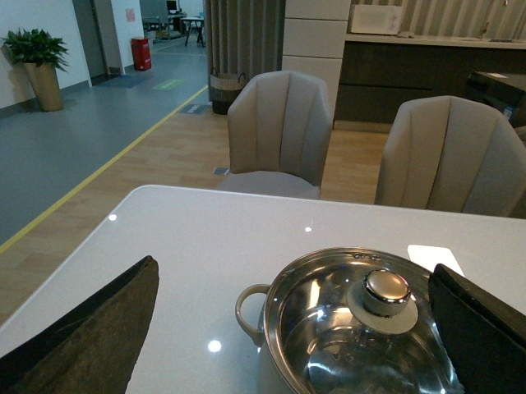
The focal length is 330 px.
- Identify whether the lid knob located at column 386, row 292 is left or right of the gripper in the image.
= right
- Estimate the distance between the camera and the pot located at column 282, row 332. Answer in inches. No need to be exact.
= 14
- In the gripper's camera frame: up or down to point at the pot located at column 282, row 332?
= down
- What's the forward offset of the lid knob located at column 386, row 292 from the fingertips along the tool axis, in inches? No need to be exact.
= 6
